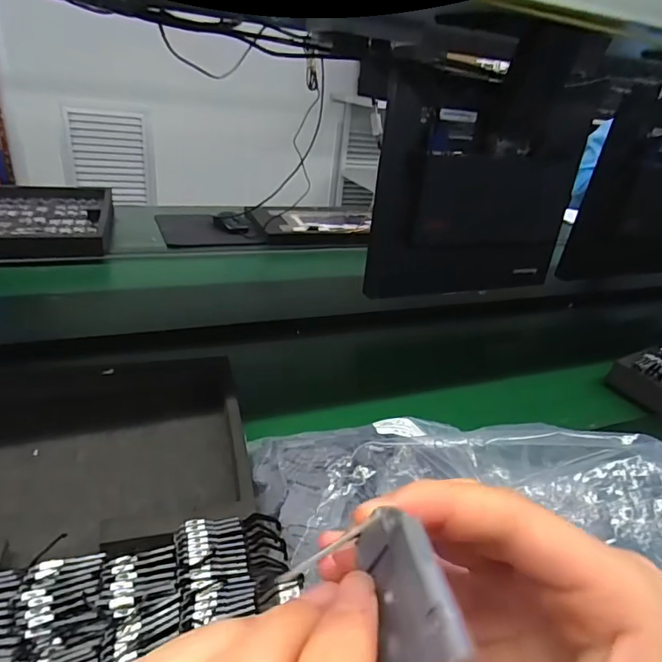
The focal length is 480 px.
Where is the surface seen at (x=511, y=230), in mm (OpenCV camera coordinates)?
(298, -165, 787)

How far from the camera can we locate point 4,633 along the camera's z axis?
29.2 cm

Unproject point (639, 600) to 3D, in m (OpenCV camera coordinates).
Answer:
(0.073, 0.064, 0.114)

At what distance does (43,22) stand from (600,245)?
253.1 cm

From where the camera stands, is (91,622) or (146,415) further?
(146,415)

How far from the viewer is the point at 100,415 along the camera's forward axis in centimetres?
62.3

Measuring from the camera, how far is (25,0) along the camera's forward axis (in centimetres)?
208.8

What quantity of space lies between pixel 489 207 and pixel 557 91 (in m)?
0.17

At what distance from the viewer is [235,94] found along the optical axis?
254.6cm

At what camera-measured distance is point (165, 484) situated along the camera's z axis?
42.7cm

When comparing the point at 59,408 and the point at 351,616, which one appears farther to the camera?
the point at 59,408

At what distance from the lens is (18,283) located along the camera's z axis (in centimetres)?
89.9

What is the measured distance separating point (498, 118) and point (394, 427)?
0.48m

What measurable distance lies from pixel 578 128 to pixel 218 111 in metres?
2.26

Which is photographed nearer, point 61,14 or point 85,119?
point 61,14

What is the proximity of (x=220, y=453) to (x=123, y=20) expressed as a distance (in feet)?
8.25

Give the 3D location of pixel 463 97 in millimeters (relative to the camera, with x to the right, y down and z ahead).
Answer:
(175, -309, 630)

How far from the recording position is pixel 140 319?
1.03m

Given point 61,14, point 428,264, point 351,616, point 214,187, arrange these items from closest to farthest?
point 351,616, point 428,264, point 61,14, point 214,187

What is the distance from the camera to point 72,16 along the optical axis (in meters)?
2.17

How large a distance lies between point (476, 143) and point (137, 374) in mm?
572

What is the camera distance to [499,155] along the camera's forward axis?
2.274ft

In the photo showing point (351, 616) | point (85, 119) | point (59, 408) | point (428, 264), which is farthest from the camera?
point (85, 119)
